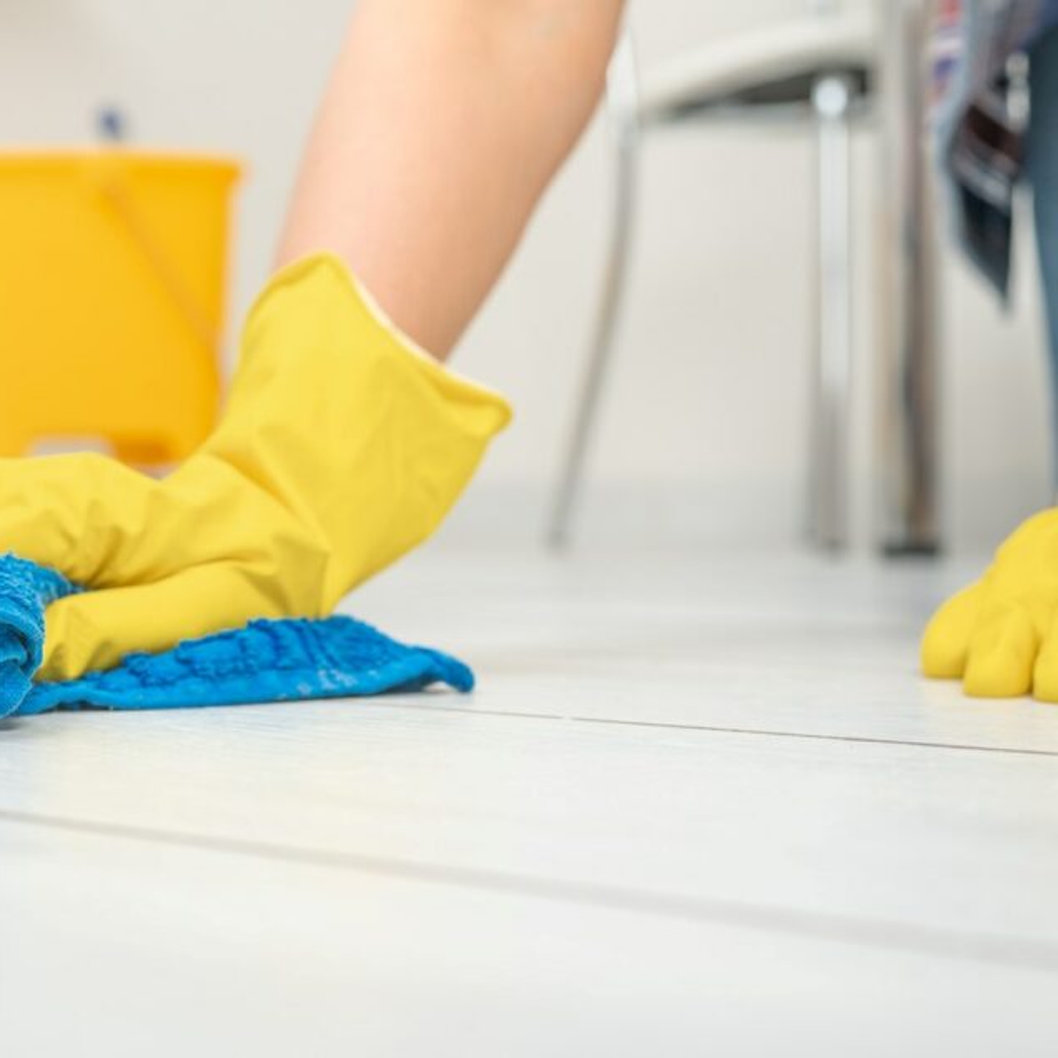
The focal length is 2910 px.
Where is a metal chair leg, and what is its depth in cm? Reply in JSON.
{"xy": [609, 286], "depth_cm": 236.0}
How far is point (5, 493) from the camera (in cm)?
109.3
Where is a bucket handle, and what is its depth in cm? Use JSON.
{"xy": [155, 258], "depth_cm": 228.0}
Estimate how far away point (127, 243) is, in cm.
227.6
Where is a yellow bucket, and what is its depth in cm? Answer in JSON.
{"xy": [88, 298], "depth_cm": 227.4}
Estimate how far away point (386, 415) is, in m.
1.142
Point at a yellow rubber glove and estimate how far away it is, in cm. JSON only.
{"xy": [233, 504], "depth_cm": 111.9}
